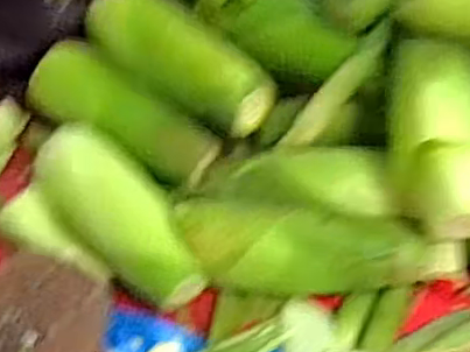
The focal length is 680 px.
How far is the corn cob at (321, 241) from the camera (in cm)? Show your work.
Endpoints: (176, 225), (438, 254)
Real size ≈ 22.3 cm
Apparent size = √((438 - 176)² + (254 - 225)²) = 264 px
Depth = focal length · real size / apparent size = 680 · 22.3 / 264 = 57.4 cm
